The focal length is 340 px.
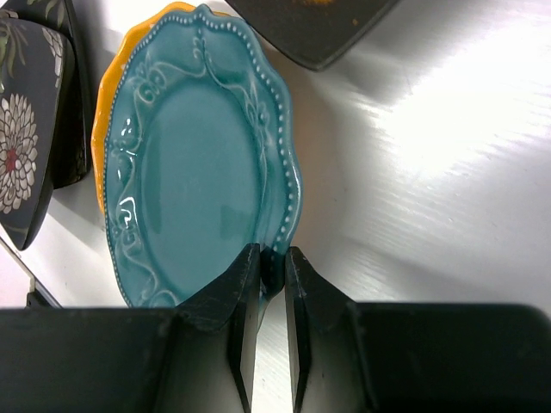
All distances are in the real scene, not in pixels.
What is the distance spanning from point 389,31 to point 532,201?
0.101 m

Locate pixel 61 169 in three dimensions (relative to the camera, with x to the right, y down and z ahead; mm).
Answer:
(-191, -33, 304)

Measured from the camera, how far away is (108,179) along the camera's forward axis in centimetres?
26.0

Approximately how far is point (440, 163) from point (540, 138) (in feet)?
0.125

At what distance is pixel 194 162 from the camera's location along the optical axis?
0.209 m

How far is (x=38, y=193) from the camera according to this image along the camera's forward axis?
31.6cm

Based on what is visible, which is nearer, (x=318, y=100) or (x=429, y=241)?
(x=429, y=241)

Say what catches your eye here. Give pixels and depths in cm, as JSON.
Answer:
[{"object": "teal scalloped plate", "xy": [189, 163], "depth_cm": 21.2}]

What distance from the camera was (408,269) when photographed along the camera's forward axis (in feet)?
0.564

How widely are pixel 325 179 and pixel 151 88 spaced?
0.430 feet

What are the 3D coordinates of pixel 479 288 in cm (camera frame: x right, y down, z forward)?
(9.5, 3.9, 15.5)

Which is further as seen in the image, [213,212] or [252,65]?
[213,212]

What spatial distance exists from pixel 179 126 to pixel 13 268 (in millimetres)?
423

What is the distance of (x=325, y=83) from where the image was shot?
18.6cm

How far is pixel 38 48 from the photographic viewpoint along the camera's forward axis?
1.042 feet

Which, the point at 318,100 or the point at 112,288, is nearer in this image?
the point at 318,100

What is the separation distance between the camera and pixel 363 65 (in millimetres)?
173

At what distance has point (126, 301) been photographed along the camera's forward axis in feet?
0.798
